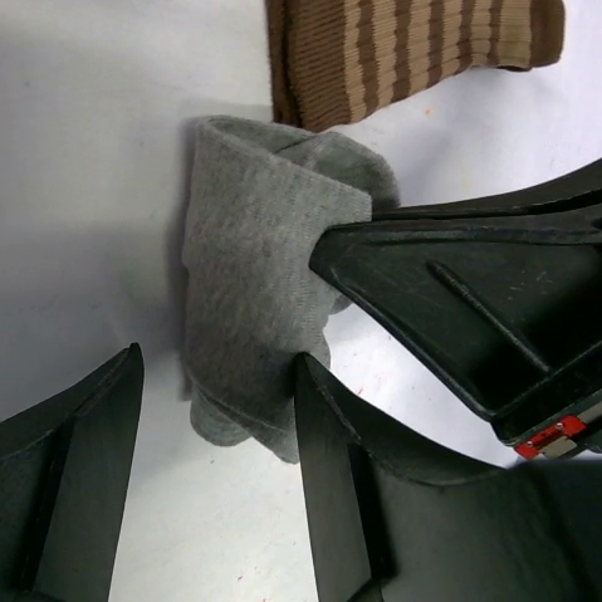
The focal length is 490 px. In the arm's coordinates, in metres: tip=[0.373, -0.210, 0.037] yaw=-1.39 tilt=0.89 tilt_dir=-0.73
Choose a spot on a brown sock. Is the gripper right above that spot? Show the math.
Brown sock: pixel (347, 55)
Spot straight below the gripper: (200, 352)
Gap right in the picture ≈ 0.070 m
Gap up in the picture ≈ 0.089 m
Picture right, in the arm's axes = (cos(yaw), sin(yaw)) = (cos(-1.39), sin(-1.39)) = (0.180, -0.984)
Picture up, in the arm's axes = (-sin(yaw), cos(yaw)) = (0.984, 0.180)
Move = gap right × picture right + gap up × picture up = 0.070 × (0.180, -0.984) + 0.089 × (0.984, 0.180) = (0.100, -0.053) m
New position = tip + move = (0.373, -0.210) + (0.100, -0.053) = (0.473, -0.263) m
Distance to move = √(0.100² + (-0.053)²) = 0.113 m
Lined up (within 0.02 m)? 0.113 ≥ 0.02, so no
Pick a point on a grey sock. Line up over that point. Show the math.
Grey sock: pixel (272, 184)
Spot straight below the gripper: (200, 352)
Gap right in the picture ≈ 0.012 m
Gap up in the picture ≈ 0.053 m
Picture right, in the arm's axes = (cos(yaw), sin(yaw)) = (cos(-1.39), sin(-1.39)) = (0.180, -0.984)
Picture up, in the arm's axes = (-sin(yaw), cos(yaw)) = (0.984, 0.180)
Move = gap right × picture right + gap up × picture up = 0.012 × (0.180, -0.984) + 0.053 × (0.984, 0.180) = (0.054, -0.002) m
New position = tip + move = (0.373, -0.210) + (0.054, -0.002) = (0.427, -0.212) m
Distance to move = √(0.054² + (-0.002)²) = 0.054 m
Lined up before the move (within 0.02 m)? 0.054 ≥ 0.02, so no
